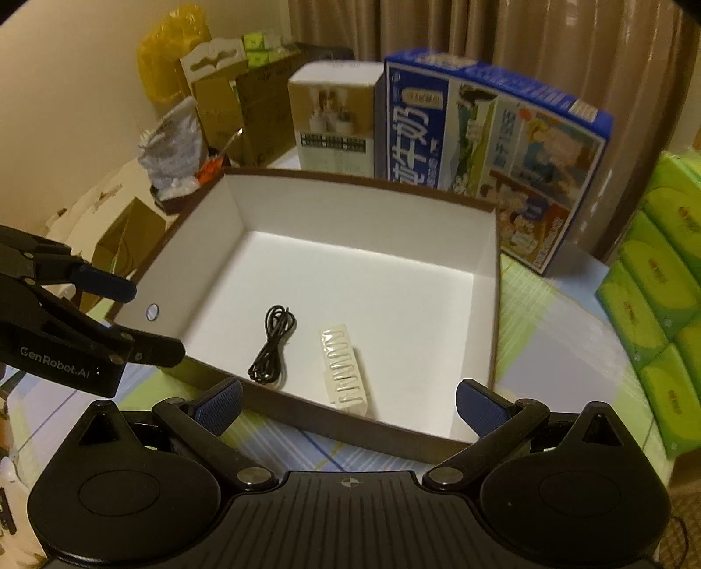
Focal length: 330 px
Nearer to camera: point [249, 37], or point [362, 269]? Point [362, 269] is nearer.
Depth reading at point [372, 374]? Estimated at 333 mm.
Point [193, 296] and point [271, 96]: which of them is farther from the lens? It would be point [271, 96].
